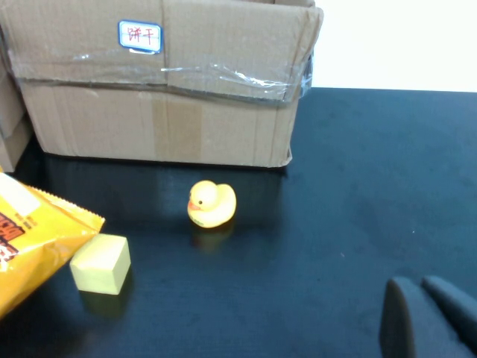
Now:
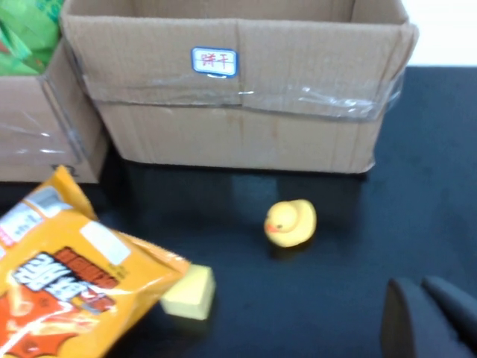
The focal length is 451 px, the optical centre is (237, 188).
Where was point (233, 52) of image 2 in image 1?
[158, 27]
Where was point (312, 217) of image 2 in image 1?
[233, 197]
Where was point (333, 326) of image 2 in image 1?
[253, 295]
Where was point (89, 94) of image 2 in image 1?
[13, 72]
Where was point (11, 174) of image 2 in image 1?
out of view
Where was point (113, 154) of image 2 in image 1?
[34, 145]
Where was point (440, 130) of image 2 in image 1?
[352, 137]
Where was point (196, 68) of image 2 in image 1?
[122, 43]
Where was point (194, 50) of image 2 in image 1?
[121, 23]
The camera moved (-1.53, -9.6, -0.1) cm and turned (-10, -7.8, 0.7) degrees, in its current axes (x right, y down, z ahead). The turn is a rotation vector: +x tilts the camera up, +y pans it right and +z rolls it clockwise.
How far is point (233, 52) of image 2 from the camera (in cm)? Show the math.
Same point in image 1: (158, 27)
Lens distortion: small
Corrected for the turn = (158, 27) rotated by (10, 7.8, -0.7) degrees = (214, -65)
Parallax in y = -65 − 52 = -117 px
Pixels from centre = -65 − 188 = -253 px
Depth = (focal length × move down − pixels from centre × move ahead) / parallax = (451 × (-9.6) − (-253) × (-0.1)) / (-117) = (-4329.6 − 25.3) / (-117) = -4354.9 / (-117) = 37.2 cm
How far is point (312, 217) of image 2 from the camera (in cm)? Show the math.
Same point in image 1: (233, 197)
Lens distortion: small
Corrected for the turn = (233, 197) rotated by (10, 7.8, -0.7) degrees = (295, 117)
Parallax in y = 117 − 217 = -100 px
Pixels from centre = 117 − 188 = -71 px
Depth = (focal length × move down − pixels from centre × move ahead) / parallax = (451 × (-9.6) − (-71) × (-0.1)) / (-100) = (-4329.6 − 7.1) / (-100) = -4336.7 / (-100) = 43.4 cm
